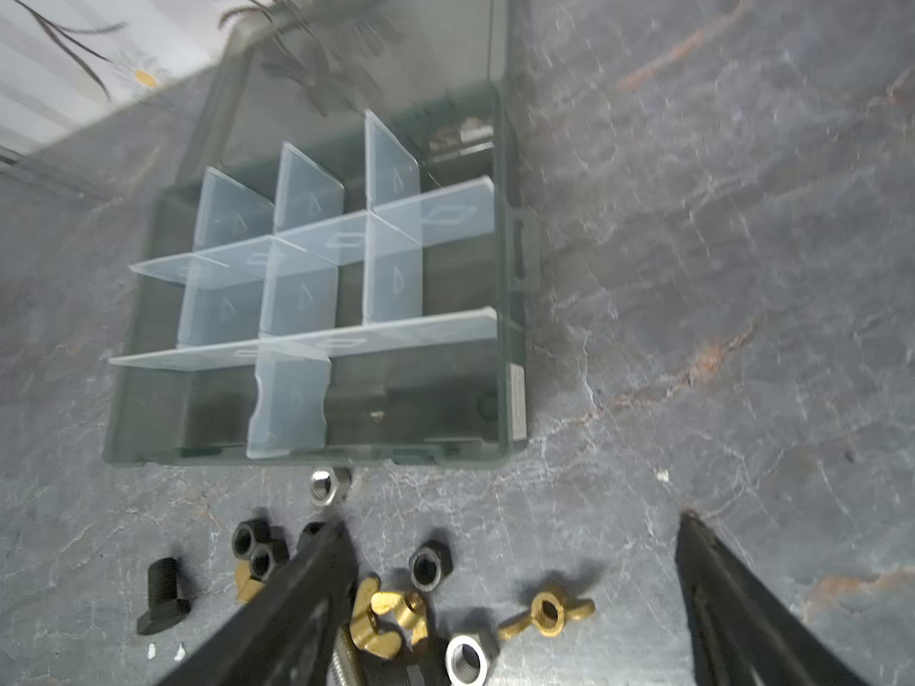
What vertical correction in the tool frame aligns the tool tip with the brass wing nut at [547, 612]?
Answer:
down: 127 millimetres
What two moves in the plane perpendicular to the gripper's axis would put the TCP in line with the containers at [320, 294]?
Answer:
left: 135 millimetres, down: 25 millimetres
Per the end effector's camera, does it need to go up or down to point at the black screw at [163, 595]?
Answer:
down
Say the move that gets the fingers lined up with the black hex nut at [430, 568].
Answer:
left: 46 millimetres, down: 135 millimetres
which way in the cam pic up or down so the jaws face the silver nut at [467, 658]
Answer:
down
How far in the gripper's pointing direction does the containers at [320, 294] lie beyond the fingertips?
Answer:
202 millimetres
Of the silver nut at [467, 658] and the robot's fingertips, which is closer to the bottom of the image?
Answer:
the silver nut at [467, 658]
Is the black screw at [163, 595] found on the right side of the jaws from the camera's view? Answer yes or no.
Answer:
no
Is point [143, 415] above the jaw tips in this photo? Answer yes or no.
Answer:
yes
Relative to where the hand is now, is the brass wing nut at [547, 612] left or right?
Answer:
right
